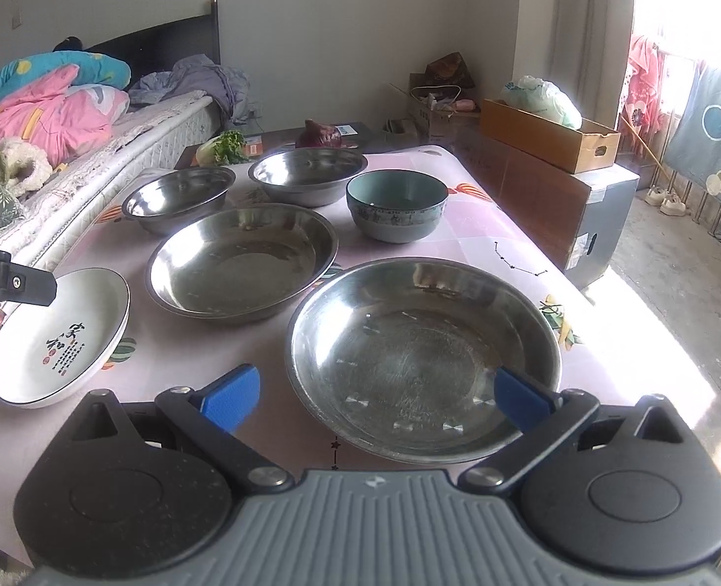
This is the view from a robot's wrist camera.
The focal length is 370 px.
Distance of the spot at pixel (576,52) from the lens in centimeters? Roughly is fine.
I'd say 112 cm.

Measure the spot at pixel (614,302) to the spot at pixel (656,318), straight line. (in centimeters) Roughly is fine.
Best guess: 18 cm.

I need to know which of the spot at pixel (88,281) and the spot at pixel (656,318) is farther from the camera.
the spot at pixel (656,318)

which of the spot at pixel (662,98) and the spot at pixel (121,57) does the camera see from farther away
The spot at pixel (662,98) is farther.

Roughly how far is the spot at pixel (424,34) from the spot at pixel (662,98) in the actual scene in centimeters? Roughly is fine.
About 173 cm, straight-line.

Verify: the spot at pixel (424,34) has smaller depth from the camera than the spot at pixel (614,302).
no

